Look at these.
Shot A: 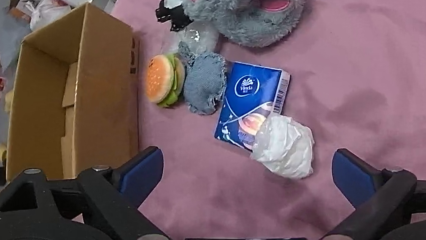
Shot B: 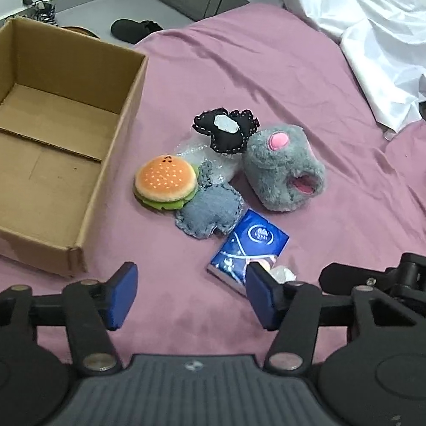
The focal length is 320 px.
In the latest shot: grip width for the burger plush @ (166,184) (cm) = 5.9
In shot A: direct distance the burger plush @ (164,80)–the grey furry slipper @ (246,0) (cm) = 11.0
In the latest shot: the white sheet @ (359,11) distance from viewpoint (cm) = 60.3
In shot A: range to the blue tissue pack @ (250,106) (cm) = 24.9
